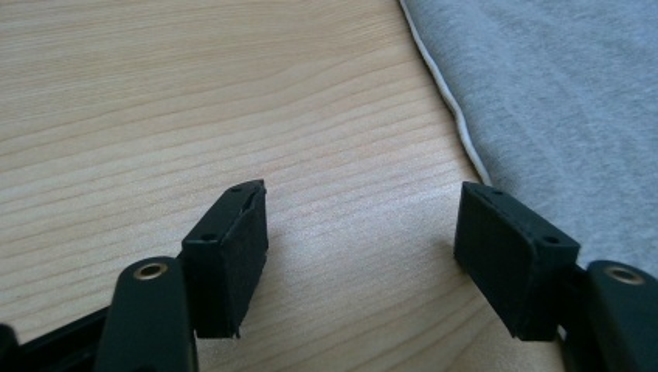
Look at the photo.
Operator: distance from camera to the surface at column 466, row 231? Tell me briefly.
Robot: Its depth is about 8.7 centimetres.
Operator: Give me the range from the camera to the surface at column 204, row 313. Tell me briefly.
Robot: The camera is 6.8 centimetres from the surface at column 204, row 313.
Operator: Checking: how far is the surface at column 123, row 166 from my camera right now? Tell me briefly.
Robot: Roughly 12.3 centimetres from the viewpoint.
Operator: I'd like to know how much farther the surface at column 121, row 265 is than the surface at column 225, row 200 from where the camera is. Tell me briefly.
Robot: Depth difference is 2.4 centimetres.
Operator: Guess how far the surface at column 298, row 279 is from the lens. Tell me briefly.
Robot: I'd estimate 10.2 centimetres.
Operator: Using depth, how far is the surface at column 204, row 313 from the surface at column 121, row 265? Tell me briefly.
Robot: They're about 5.4 centimetres apart.
